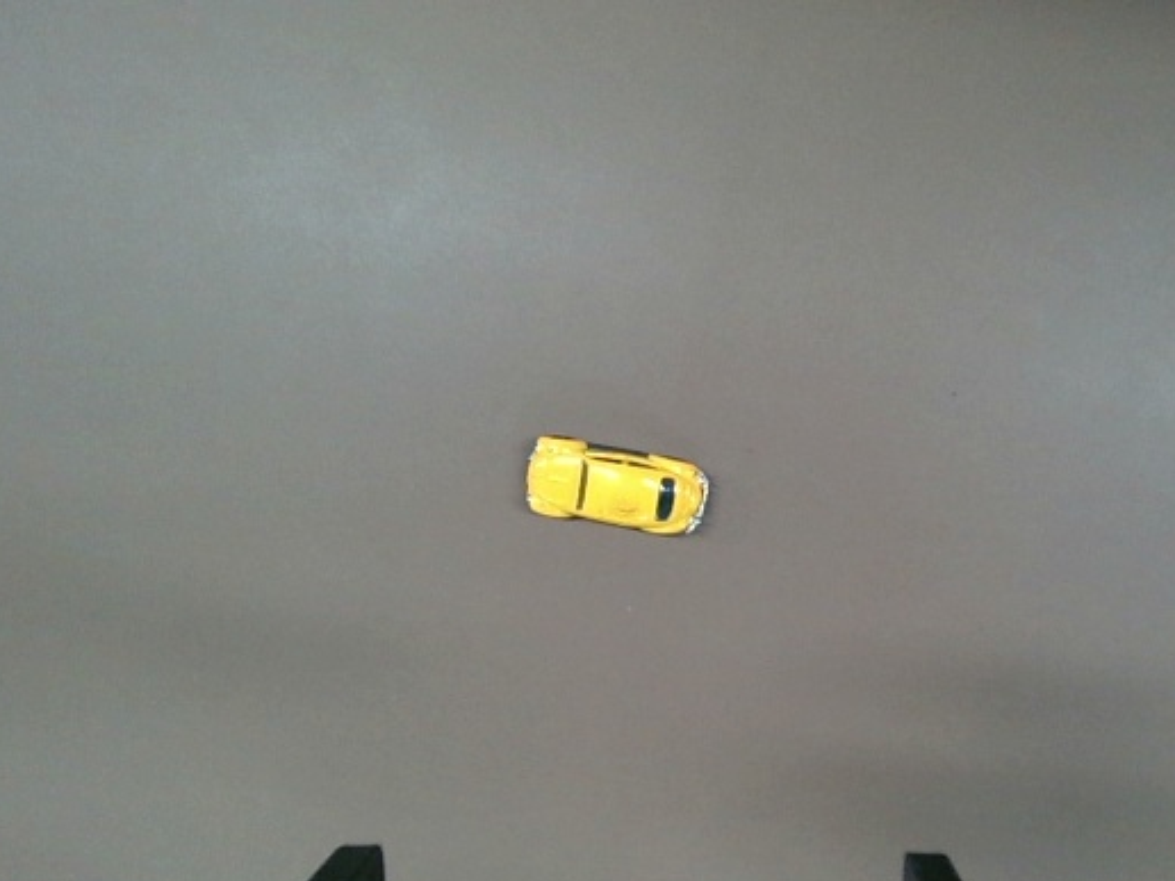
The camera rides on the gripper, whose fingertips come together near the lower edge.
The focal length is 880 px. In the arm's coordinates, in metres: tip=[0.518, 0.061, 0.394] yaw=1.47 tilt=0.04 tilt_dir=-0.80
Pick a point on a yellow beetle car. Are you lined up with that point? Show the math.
Yellow beetle car: pixel (654, 495)
Where the gripper would land: (703, 551)
Offset right in the picture ~ -0.027 m
Offset up in the picture ~ 0.038 m
Picture right, in the arm's axes = (cos(yaw), sin(yaw)) = (cos(1.47), sin(1.47)) = (0.101, 0.995)
Picture up, in the arm's axes = (-sin(yaw), cos(yaw)) = (-0.995, 0.101)
Move = offset right * picture right + offset up * picture up = -0.027 * (0.101, 0.995) + 0.038 * (-0.995, 0.101) = (-0.041, -0.023) m
Target = tip + move = (0.518, 0.061) + (-0.041, -0.023) = (0.477, 0.038) m
Length of the move = sqrt((-0.041)**2 + (-0.023)**2) = 0.047 m
Lined up (within 0.02 m)? 0.047 >= 0.02, so no
